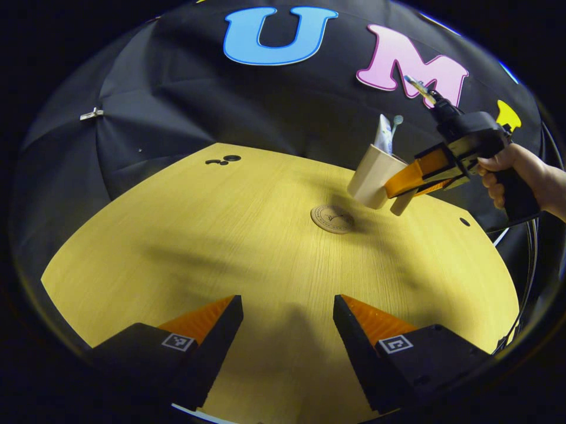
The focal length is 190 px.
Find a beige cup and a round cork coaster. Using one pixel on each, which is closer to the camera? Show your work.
Beige cup: at (368, 176), depth: about 26.0 cm
Round cork coaster: at (332, 219), depth: about 36.0 cm
Depths: 26.0 < 36.0
Closer to the camera: beige cup
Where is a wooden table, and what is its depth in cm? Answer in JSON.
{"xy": [209, 235], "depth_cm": 27.1}
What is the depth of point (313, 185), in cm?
46.6
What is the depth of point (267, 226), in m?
0.32
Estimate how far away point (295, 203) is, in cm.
38.5
